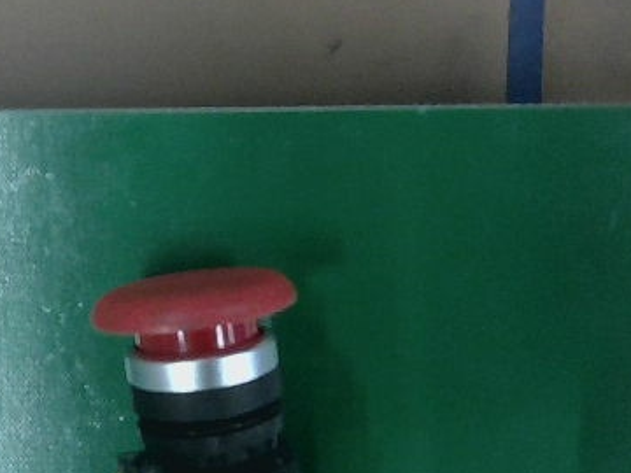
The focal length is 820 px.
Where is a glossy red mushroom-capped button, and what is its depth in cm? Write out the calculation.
Position in the image: (184, 314)
Edges: (95, 325), (295, 300)
Apparent size = sqrt((295 - 95)**2 + (325 - 300)**2) = 202 px
Physical size ~ 4.0 cm
Depth = focal length * physical size / apparent size = 820 * 4.0 / 202 = 16.2 cm
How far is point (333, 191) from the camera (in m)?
0.173
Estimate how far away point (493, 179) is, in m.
0.173
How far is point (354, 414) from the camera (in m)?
0.179
